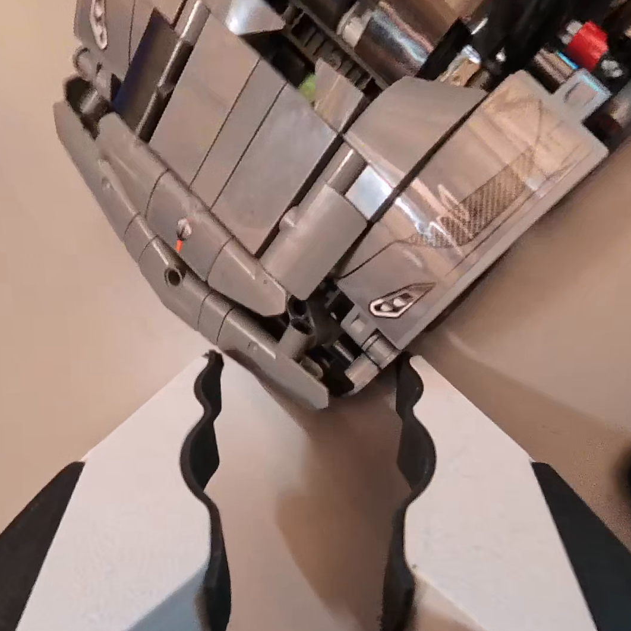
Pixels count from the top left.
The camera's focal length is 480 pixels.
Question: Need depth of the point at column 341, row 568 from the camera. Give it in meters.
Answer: 0.152 meters

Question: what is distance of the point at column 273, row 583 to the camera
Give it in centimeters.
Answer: 15.7 centimeters

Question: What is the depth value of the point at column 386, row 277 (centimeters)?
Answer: 11.4 centimeters

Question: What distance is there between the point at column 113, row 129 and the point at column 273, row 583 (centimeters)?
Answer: 15.0 centimeters

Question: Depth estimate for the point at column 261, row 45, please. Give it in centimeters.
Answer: 12.3 centimeters

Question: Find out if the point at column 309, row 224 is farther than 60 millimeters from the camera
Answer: Yes

